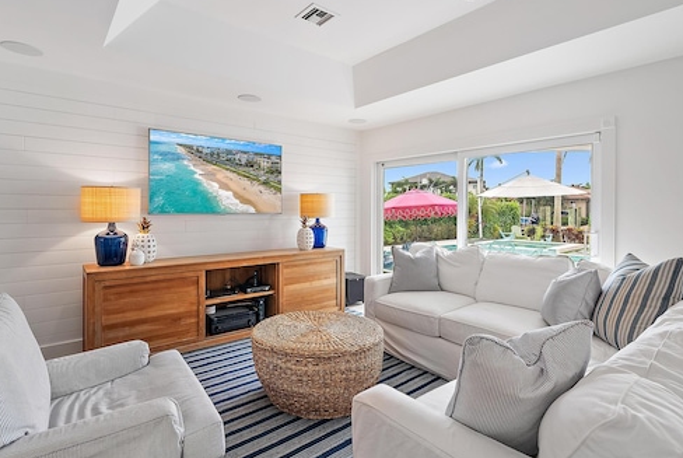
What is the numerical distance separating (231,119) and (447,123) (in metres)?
2.32

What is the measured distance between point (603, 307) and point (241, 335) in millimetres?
2860

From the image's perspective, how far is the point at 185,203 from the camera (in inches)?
142

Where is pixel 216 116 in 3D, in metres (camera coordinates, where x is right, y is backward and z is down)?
(-1.30, -3.79, -1.17)

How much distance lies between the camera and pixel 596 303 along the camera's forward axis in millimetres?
2231

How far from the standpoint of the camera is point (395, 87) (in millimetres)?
3302

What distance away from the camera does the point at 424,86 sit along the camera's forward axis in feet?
10.1

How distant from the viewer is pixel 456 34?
2.77 meters

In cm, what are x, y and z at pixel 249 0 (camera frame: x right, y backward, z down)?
(-63, -248, -157)

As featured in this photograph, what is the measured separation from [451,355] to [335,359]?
0.99 metres

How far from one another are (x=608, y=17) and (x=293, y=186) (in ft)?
10.5

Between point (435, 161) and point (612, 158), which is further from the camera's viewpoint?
point (435, 161)

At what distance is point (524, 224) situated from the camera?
3.58 metres

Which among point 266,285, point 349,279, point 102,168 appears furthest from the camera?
point 349,279

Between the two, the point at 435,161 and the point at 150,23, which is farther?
the point at 435,161

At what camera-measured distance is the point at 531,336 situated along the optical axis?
112 centimetres

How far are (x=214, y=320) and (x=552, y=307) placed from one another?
2.68m

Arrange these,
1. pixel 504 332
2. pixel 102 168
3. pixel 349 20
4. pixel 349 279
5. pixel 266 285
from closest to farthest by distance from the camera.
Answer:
pixel 504 332, pixel 349 20, pixel 102 168, pixel 266 285, pixel 349 279

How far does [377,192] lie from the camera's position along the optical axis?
4.94 m

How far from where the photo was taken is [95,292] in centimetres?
278

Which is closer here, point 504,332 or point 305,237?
point 504,332

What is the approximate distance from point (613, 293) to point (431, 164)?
2550 millimetres

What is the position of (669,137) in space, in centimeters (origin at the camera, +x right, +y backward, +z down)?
(232, -260, -65)
